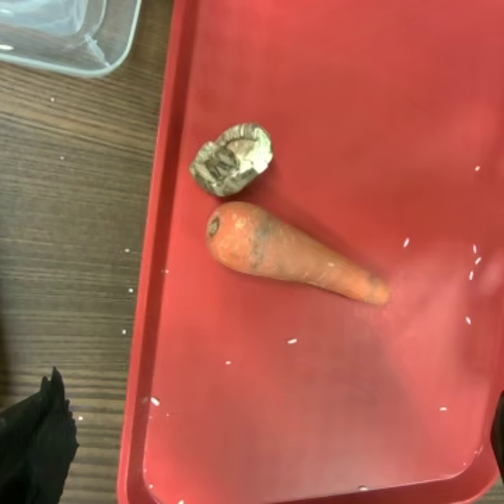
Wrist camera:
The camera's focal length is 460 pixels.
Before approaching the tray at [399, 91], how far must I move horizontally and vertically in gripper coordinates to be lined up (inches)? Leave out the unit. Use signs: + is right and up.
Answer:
3.1, 1.4
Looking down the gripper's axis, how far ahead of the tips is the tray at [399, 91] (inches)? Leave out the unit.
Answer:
10.0
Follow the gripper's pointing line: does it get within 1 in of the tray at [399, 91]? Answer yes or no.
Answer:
no
